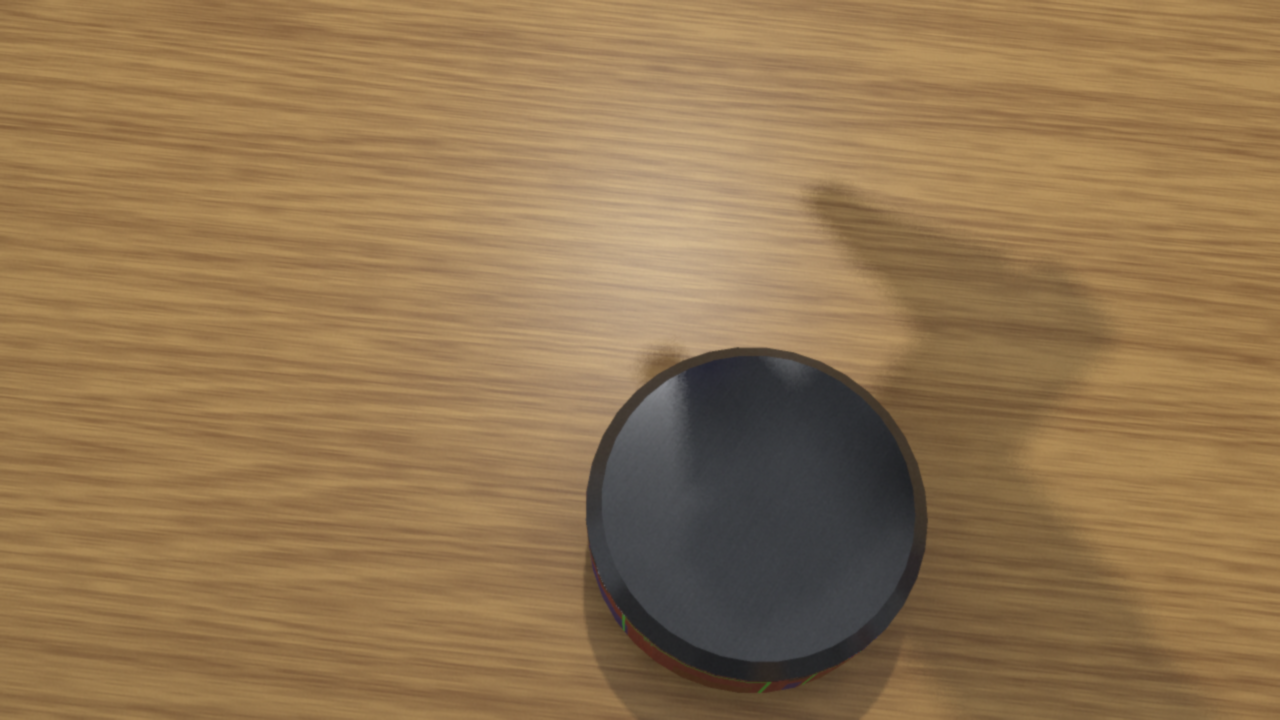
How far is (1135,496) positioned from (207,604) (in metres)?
0.254

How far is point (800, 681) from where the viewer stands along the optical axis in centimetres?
29.4

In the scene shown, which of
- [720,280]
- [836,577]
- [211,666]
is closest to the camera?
[836,577]

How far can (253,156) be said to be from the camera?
368 millimetres

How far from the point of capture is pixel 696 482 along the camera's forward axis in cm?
29.6

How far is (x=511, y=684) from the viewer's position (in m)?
0.312

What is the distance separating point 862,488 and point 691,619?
5.3cm

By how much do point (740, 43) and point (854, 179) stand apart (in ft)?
0.196

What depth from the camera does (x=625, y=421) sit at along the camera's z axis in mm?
302

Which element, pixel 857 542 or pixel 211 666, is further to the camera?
pixel 211 666

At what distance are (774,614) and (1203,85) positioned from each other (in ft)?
0.754

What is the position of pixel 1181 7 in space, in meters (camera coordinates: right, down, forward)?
(0.177, -0.115, 0.393)

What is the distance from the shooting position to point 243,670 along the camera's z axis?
12.31 inches

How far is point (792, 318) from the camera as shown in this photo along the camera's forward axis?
351mm

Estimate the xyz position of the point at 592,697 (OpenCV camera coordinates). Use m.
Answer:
(-0.012, 0.087, 0.311)

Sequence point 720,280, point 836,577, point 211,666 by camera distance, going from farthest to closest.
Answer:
point 720,280 > point 211,666 > point 836,577

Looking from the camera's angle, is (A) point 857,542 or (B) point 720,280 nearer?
(A) point 857,542

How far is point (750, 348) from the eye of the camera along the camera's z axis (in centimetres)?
31.3

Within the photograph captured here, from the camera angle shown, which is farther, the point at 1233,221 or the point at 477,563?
the point at 1233,221

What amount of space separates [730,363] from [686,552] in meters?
0.050

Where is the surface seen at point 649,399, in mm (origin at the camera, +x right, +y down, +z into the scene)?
(2, 10, 304)

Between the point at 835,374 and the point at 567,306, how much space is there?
0.085m

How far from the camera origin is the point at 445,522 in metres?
0.327
